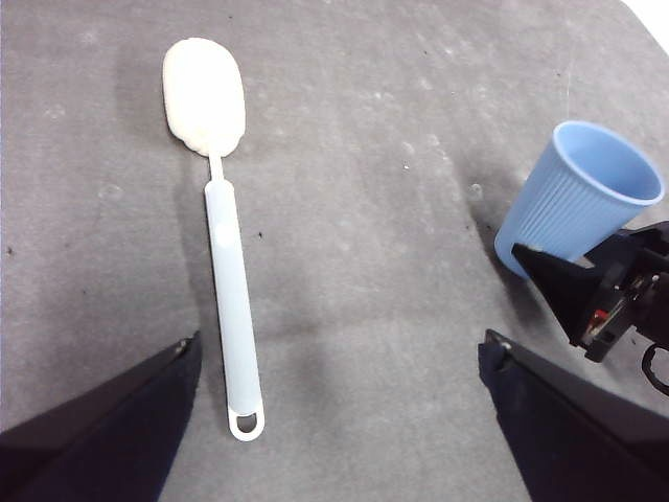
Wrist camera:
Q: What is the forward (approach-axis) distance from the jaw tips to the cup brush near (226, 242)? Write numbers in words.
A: seventeen centimetres
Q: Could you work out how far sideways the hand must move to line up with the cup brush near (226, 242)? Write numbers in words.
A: left seven centimetres
